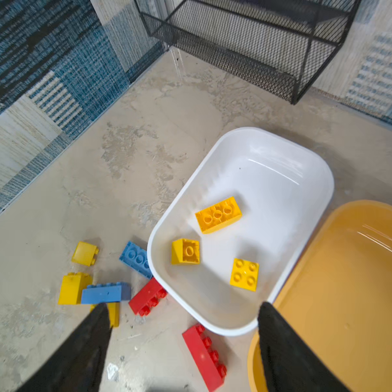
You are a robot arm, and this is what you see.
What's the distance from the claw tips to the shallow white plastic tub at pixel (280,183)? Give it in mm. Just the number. 306
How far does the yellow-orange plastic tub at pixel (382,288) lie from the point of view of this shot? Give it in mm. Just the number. 271
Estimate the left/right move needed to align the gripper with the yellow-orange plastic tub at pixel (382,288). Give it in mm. 244 to the right
